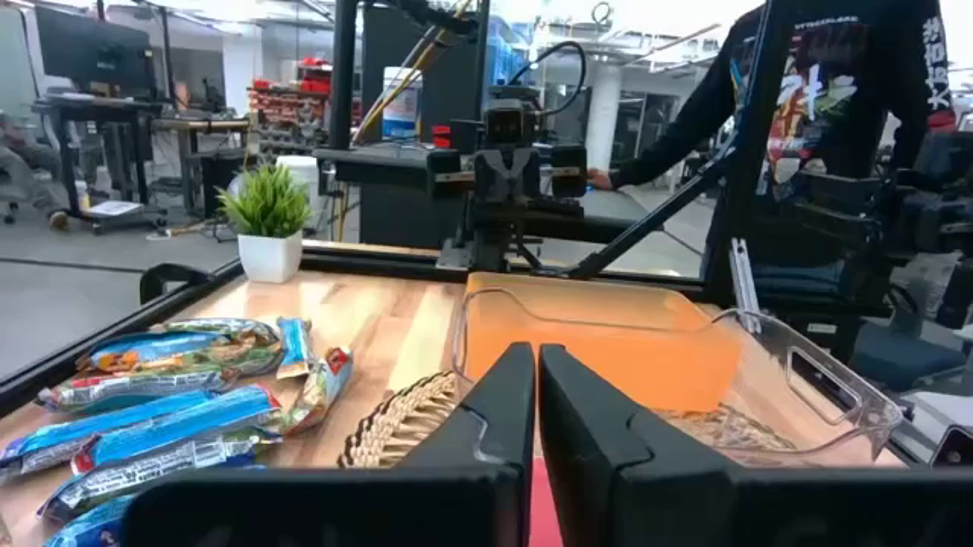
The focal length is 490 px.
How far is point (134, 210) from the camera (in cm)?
358.2
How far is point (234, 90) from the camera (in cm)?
406.8
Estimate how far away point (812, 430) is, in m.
0.469
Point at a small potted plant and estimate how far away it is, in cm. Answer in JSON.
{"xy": [268, 210], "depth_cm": 76.9}
